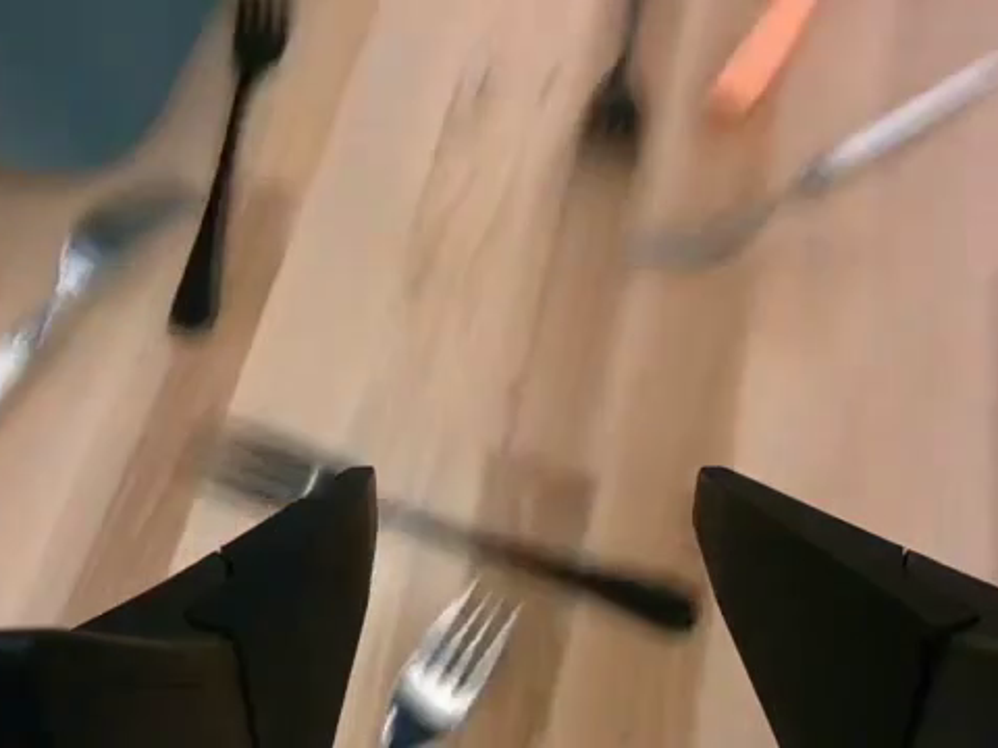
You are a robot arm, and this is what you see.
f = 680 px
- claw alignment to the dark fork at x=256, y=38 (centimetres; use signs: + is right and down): [-10, -9]
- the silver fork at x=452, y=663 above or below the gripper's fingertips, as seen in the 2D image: below
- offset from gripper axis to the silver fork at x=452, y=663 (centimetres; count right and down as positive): [-2, 10]
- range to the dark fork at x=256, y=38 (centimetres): 28
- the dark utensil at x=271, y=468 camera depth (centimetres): 23
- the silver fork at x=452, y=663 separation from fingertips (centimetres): 12
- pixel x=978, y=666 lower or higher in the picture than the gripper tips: lower
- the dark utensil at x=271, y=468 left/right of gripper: left
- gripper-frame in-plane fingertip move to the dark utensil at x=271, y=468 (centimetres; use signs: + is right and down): [-8, 5]
